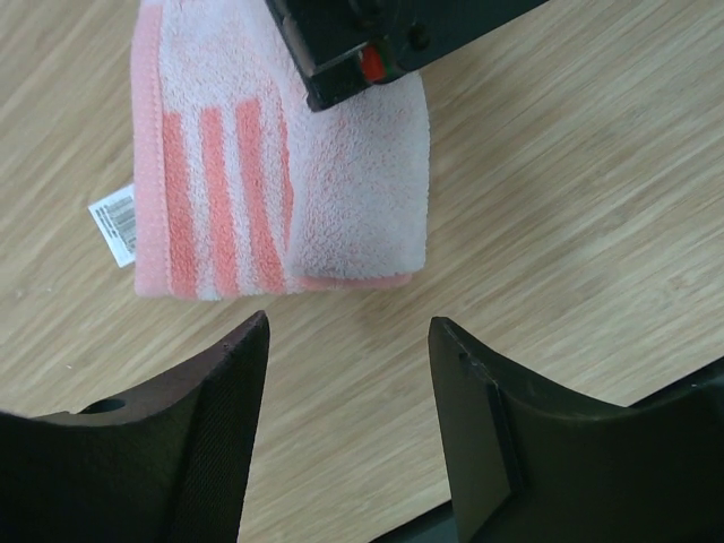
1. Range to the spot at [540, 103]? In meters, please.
0.167
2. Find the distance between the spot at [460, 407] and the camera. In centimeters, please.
11.0
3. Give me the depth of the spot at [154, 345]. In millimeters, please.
221
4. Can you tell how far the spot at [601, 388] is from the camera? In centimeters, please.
17.4
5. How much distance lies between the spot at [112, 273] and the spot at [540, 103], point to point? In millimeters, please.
211
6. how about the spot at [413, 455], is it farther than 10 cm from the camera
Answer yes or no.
Yes
